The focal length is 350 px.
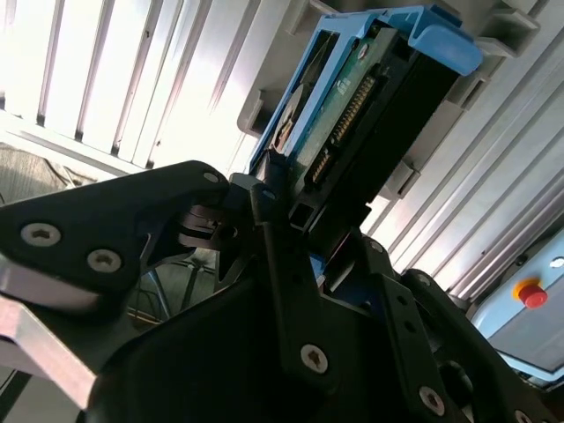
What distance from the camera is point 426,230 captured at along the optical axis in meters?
0.450

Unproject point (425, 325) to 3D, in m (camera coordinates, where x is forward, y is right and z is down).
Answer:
(0.108, 0.045, 0.036)

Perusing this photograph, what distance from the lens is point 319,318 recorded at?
76mm

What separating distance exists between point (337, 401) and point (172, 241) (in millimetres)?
64

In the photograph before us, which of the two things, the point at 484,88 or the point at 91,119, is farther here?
the point at 91,119

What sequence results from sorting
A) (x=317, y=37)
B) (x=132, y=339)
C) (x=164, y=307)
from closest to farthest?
1. (x=132, y=339)
2. (x=317, y=37)
3. (x=164, y=307)

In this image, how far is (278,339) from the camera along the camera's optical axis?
0.066m

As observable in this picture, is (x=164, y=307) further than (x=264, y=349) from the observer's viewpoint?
Yes

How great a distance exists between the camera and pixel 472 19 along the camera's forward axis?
0.325 metres

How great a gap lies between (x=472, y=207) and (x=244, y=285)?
43.0cm

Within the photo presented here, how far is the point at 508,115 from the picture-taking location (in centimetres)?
37.8

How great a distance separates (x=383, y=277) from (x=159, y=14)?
0.334 metres

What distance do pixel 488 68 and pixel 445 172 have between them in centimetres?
11.9

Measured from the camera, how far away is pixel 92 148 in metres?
0.386

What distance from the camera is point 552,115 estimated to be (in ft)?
1.241

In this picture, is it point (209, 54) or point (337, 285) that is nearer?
point (337, 285)

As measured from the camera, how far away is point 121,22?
32.7 cm

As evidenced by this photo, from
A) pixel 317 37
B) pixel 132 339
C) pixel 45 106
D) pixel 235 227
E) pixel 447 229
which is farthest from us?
pixel 447 229

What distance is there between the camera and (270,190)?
0.123m

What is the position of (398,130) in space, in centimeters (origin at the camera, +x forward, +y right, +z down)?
(10.5, 3.6, -2.4)

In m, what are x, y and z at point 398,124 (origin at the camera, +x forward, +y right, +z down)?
(0.104, 0.035, -0.025)

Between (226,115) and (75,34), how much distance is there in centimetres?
16.0

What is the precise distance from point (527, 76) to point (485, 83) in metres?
0.067
